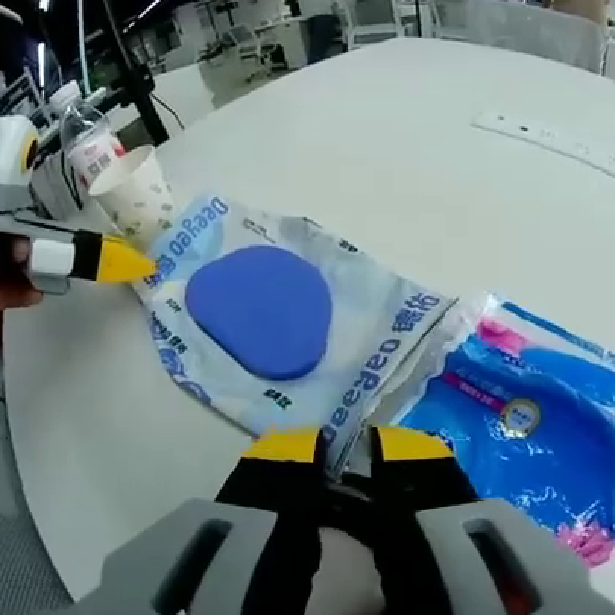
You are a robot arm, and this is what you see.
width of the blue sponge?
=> 7.0 cm
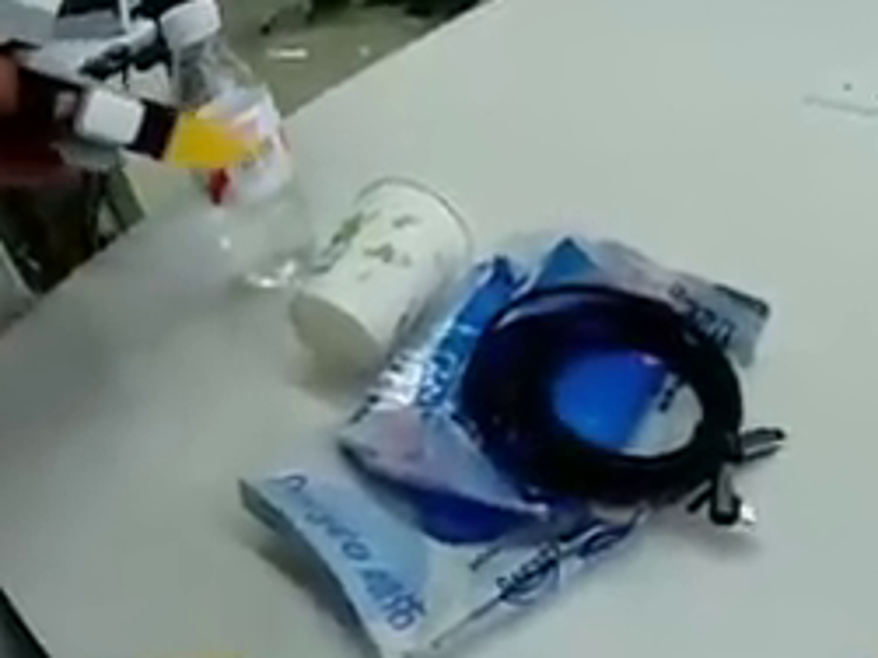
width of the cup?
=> 5.6 cm
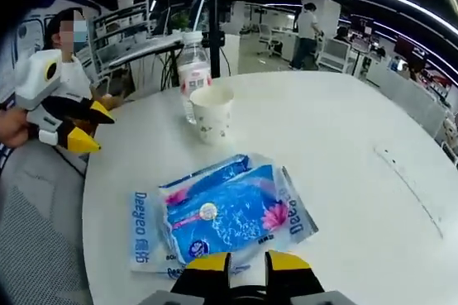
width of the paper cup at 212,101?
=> 5.4 cm
